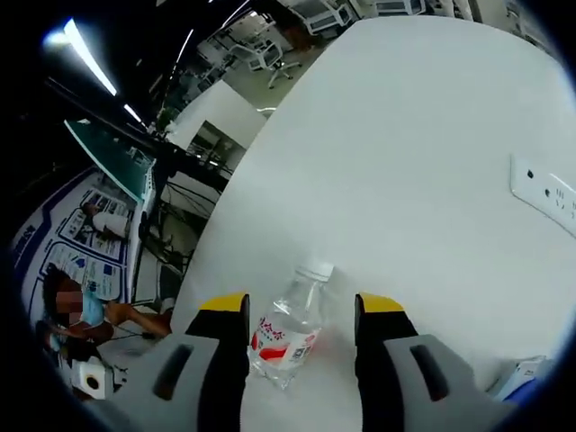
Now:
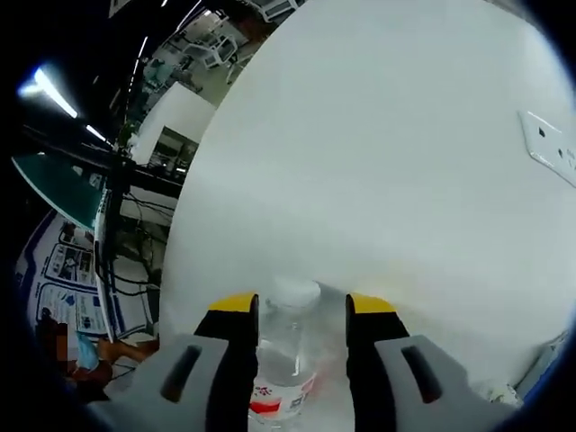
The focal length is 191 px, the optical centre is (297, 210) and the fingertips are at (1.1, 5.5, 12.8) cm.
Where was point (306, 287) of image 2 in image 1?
[324, 264]
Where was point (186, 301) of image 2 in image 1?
[212, 279]
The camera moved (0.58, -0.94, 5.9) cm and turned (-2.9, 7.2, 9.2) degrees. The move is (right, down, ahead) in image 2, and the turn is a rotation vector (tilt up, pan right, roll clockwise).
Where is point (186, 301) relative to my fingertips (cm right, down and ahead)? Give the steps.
In image 1: (212, 279)
Lens distortion: too large to triangulate
Depth ≈ 22.9 cm
Right of the camera ≈ -17.0 cm
Down from the camera ≈ 14.1 cm
From the fingertips = (right, down, depth) − fingertips = (-17.0, 14.1, 22.9) − (1.1, 5.5, 12.8) = (-18.1, 8.6, 10.1) cm
Between the fingers? no
